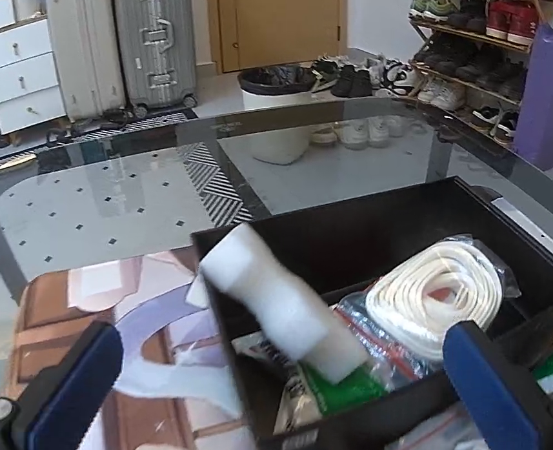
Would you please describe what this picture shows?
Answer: A gripper is positioned over an open box of packaged items on a glass table, with shoes, suitcases and a bin in the room behind it.
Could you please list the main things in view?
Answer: Box, cord, white foam-like piece, shoes, suitcases, bin, glass table
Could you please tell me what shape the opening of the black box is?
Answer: The opening of the black box is rectangular.
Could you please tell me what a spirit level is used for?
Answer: A spirit level is used to check whether a surface is perfectly horizontal or vertical.
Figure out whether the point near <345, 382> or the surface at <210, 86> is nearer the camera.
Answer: point near <345, 382>
